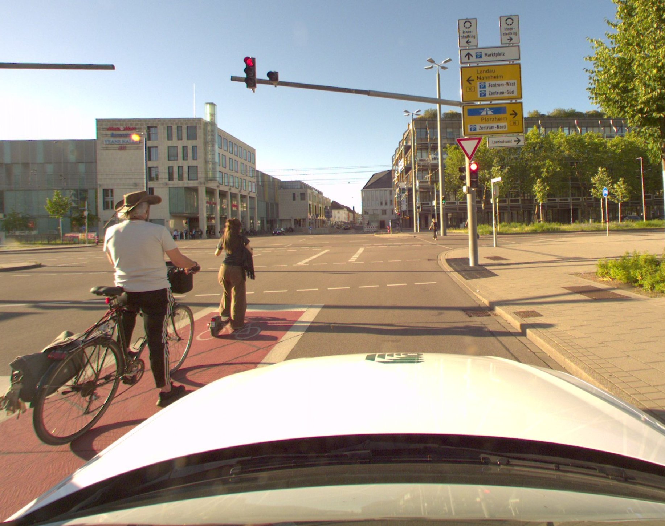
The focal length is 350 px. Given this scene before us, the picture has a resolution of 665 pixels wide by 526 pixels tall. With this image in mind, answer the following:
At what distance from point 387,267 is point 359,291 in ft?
12.5

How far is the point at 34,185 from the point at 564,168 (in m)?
88.9

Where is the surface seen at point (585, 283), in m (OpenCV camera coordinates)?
(5.26, 0.47, 6.68)

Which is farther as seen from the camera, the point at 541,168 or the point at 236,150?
the point at 236,150

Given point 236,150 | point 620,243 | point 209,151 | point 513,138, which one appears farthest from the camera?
point 236,150

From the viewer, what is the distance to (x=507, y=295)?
21.1ft

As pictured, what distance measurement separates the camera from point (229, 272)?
542 cm

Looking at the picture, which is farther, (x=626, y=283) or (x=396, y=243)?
(x=396, y=243)

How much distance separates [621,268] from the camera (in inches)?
257

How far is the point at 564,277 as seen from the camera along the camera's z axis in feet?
24.3

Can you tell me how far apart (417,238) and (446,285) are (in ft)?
61.2

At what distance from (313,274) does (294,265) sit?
2685 millimetres

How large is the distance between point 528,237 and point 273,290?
71.3ft

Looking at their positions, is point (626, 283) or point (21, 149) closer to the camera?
point (626, 283)

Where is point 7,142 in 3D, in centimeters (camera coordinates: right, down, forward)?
(-5385, -2042, 6714)

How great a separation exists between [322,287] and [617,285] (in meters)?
6.23

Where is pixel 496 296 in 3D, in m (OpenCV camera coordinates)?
(3.13, 0.65, 6.39)

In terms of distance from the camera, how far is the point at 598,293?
578 centimetres

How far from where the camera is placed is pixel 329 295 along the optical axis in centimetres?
744

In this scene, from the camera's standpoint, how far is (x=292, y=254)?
715 inches

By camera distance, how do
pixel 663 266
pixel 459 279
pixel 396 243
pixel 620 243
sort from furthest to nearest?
pixel 396 243, pixel 620 243, pixel 459 279, pixel 663 266

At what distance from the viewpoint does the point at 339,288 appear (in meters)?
8.18

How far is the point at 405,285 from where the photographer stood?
806cm
